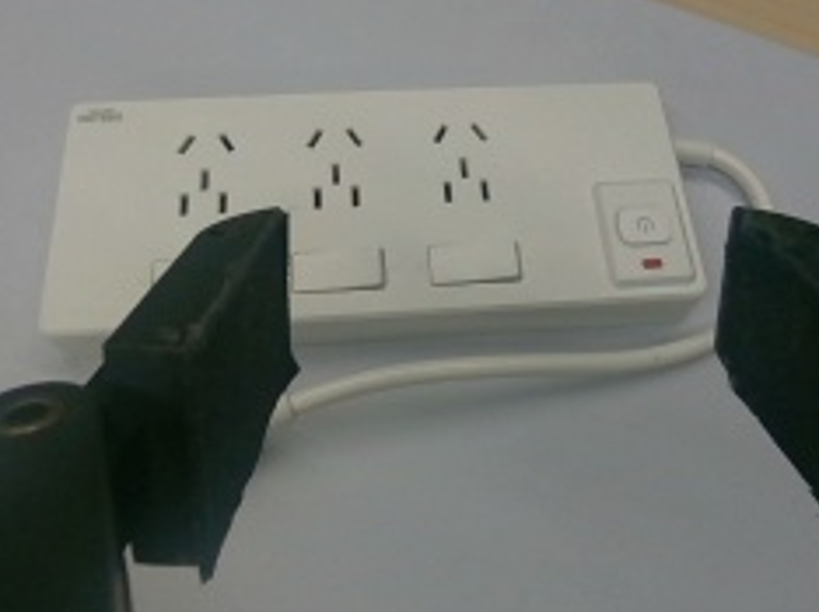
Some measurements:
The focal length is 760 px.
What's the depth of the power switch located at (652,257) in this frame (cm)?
I'd say 25.1 cm.
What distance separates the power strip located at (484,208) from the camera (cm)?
The camera is 25.7 cm from the power strip located at (484,208).
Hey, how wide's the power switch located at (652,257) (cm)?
The power switch located at (652,257): about 2.9 cm.
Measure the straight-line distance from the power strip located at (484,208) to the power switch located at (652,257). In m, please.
Just about 0.058 m.
